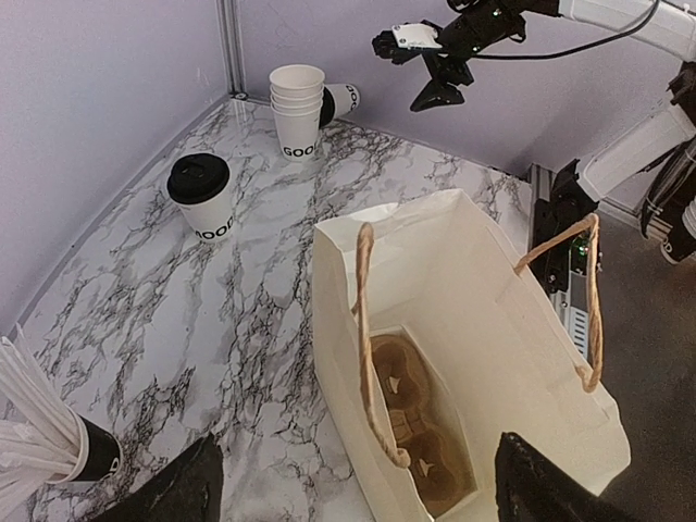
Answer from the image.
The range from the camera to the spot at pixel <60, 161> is 44.7 centimeters.
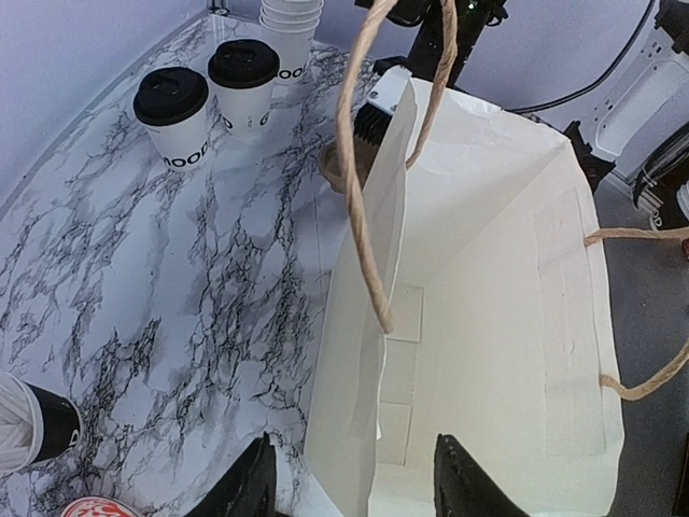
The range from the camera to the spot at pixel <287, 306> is 39.3 centimeters.
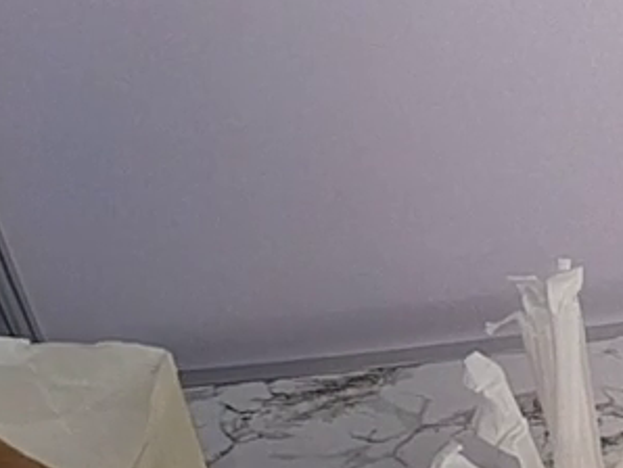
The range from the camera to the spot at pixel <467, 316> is 61.0 centimeters.
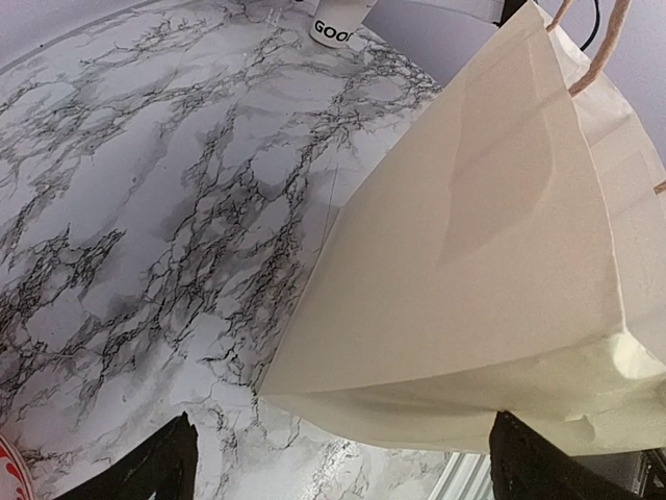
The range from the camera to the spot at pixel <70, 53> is 31.1 centimeters.
